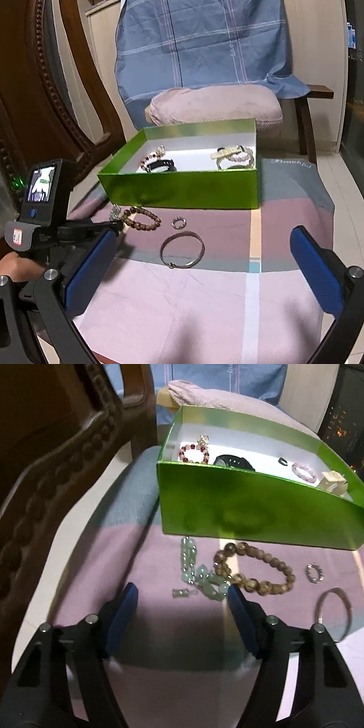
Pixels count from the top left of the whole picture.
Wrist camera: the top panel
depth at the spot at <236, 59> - 902 mm.
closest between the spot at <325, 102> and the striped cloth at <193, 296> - The striped cloth at <193, 296>.
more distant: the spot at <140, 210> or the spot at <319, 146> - The spot at <319, 146>.
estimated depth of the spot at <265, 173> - 359 mm.
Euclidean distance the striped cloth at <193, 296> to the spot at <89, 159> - 319 mm.
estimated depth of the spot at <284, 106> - 1012 mm.
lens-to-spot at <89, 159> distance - 394 mm.
